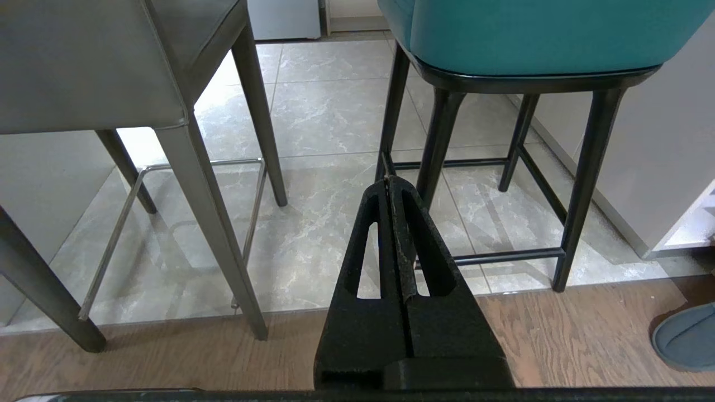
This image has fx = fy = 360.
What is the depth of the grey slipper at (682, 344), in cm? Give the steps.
True size: about 12.2 cm
Edge pixels: (682, 310), (682, 370)
Size in pixels = 370 - 310 = 60 px
Depth = focal length * true size / size in pixels = 360 * 12.2 / 60 = 73.2 cm
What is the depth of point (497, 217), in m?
1.068
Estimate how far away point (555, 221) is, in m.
1.055
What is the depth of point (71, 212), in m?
1.047
